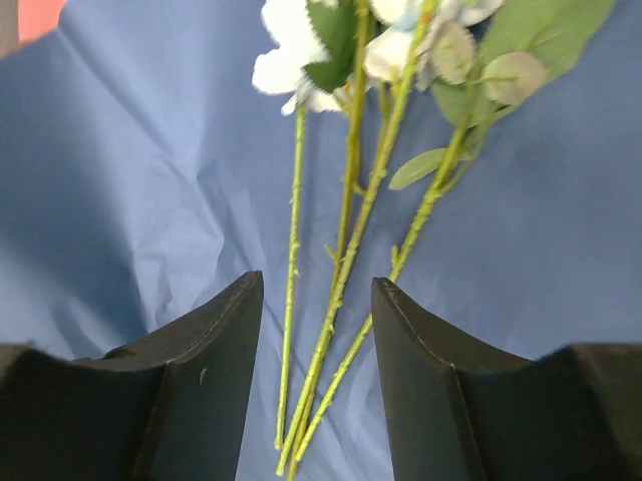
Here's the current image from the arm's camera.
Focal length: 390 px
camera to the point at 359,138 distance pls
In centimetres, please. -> 20.9 centimetres.
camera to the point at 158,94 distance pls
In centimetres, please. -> 28.8 centimetres.
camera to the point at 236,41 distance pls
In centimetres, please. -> 25.5 centimetres.
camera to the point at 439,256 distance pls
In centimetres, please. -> 20.5 centimetres.
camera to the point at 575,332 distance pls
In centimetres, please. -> 16.6 centimetres.
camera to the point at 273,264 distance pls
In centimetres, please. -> 28.1 centimetres.
